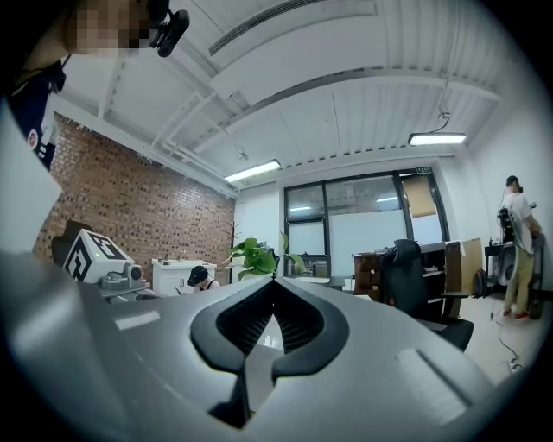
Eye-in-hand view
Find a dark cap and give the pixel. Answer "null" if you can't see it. (x=200, y=277)
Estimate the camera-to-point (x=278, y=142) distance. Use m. ~2.10 m
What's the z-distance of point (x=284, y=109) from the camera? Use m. ~1.48 m
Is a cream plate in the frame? nope
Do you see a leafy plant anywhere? yep
